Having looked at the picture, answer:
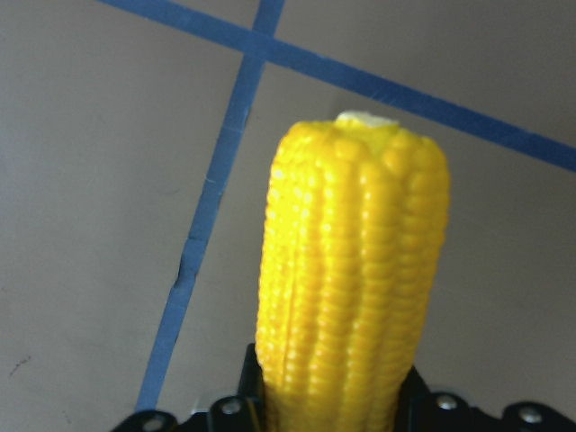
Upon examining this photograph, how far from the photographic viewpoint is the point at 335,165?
3.71 inches

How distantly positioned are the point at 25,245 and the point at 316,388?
167 mm

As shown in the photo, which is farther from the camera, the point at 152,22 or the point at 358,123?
the point at 152,22

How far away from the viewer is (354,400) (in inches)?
4.24

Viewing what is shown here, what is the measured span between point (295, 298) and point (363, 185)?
33 millimetres

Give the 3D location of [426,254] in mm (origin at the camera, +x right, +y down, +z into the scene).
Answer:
(32, 9, 100)

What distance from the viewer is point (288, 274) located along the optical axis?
0.105 metres

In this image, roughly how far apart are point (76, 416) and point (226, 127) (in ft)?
0.566

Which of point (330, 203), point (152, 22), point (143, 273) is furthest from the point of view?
point (143, 273)

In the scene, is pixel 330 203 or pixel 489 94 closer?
pixel 330 203

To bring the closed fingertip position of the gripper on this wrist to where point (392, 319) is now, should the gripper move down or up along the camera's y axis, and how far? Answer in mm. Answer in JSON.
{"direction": "up", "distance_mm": 33}

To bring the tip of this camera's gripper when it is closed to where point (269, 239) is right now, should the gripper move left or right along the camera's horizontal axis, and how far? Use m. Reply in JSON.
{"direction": "left", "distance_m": 0.018}

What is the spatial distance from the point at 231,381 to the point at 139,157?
0.120 metres

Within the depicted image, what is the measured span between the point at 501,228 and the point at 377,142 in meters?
0.124

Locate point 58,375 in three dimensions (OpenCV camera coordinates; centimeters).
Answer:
(-12.1, 8.3, 21.5)

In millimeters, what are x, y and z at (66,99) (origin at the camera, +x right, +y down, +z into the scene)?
(-101, -52, 186)

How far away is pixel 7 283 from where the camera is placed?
206 mm

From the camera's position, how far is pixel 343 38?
0.176 meters

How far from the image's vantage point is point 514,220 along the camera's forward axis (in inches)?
7.47

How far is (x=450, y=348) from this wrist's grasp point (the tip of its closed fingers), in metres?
0.079

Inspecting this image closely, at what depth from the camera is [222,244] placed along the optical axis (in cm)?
19.7

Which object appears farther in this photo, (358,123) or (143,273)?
(143,273)

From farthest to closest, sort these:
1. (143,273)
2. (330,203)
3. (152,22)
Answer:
(143,273)
(152,22)
(330,203)

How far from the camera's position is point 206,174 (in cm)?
19.1

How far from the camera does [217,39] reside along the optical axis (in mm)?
178

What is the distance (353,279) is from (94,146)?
0.147 meters

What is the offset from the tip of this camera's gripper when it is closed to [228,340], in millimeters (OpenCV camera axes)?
(-44, 4, 47)
